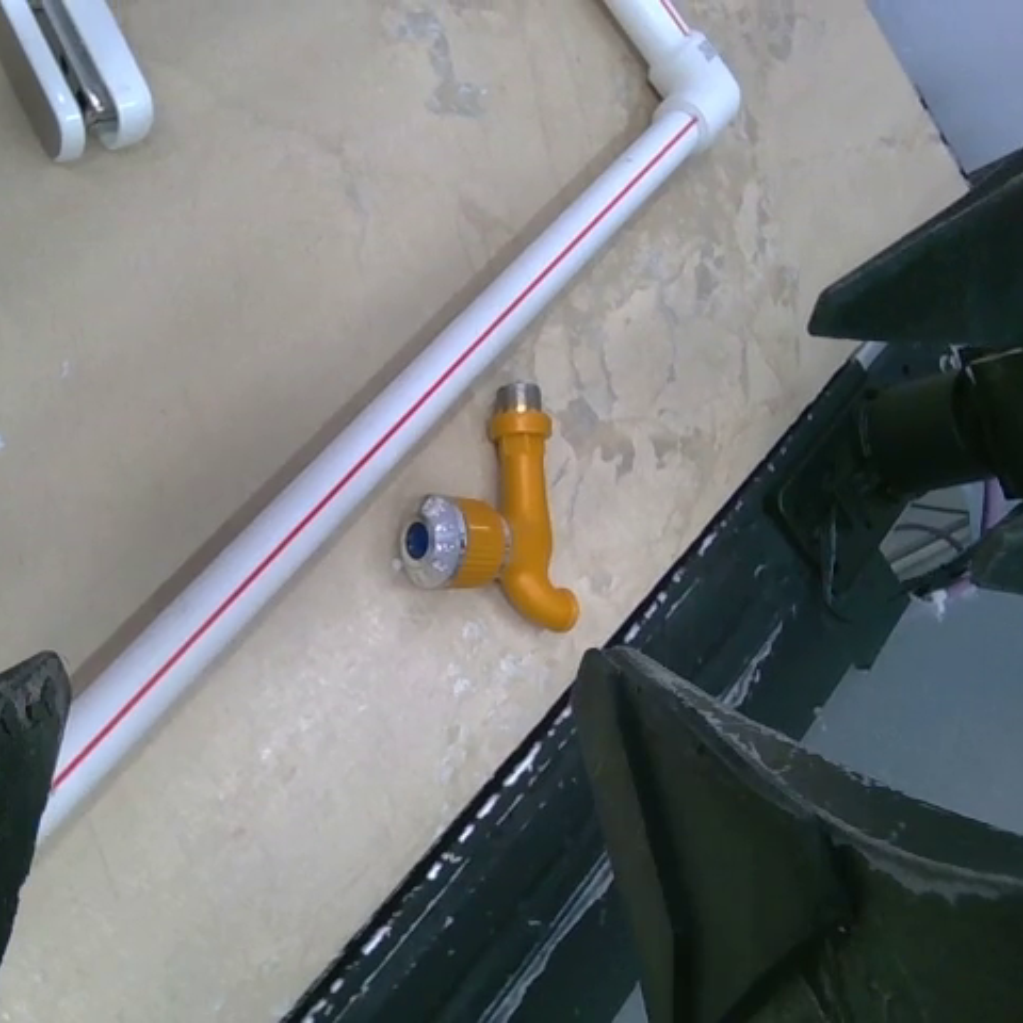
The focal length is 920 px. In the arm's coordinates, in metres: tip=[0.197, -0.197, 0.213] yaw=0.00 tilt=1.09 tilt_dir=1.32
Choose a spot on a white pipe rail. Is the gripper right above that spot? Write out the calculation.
White pipe rail: at (137, 691)
Going straight down, the gripper lands at: (131, 692)
Error right in the picture ≈ 0.002 m
Error up in the picture ≈ 0.000 m
Picture right, in the arm's axes = (cos(yaw), sin(yaw)) = (cos(0.00), sin(0.00)) = (1.000, 0.000)
Picture up, in the arm's axes = (-sin(yaw), cos(yaw)) = (0.000, 1.000)
Move = error right * picture right + error up * picture up = 0.002 * (1.000, 0.000) + 0.000 * (0.000, 1.000) = (0.002, 0.000) m
Goal = tip + move = (0.197, -0.197) + (0.002, 0.000) = (0.199, -0.197) m
Distance to move = sqrt(0.002^2 + 0.000^2) = 0.002 m
Lined up (within 0.02 m)? 0.002 < 0.02, so yes
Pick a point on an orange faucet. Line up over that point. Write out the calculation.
Orange faucet: at (469, 542)
Going straight down, the gripper lands at: (131, 692)
Error right in the picture ≈ 0.124 m
Error up in the picture ≈ 0.059 m
Picture right, in the arm's axes = (cos(yaw), sin(yaw)) = (cos(0.00), sin(0.00)) = (1.000, 0.000)
Picture up, in the arm's axes = (-sin(yaw), cos(yaw)) = (0.000, 1.000)
Move = error right * picture right + error up * picture up = 0.124 * (1.000, 0.000) + 0.059 * (0.000, 1.000) = (0.124, 0.059) m
Goal = tip + move = (0.197, -0.197) + (0.124, 0.059) = (0.321, -0.138) m
Distance to move = sqrt(0.124^2 + 0.059^2) = 0.137 m
Lined up before the move (within 0.02 m)? 0.137 >= 0.02, so no
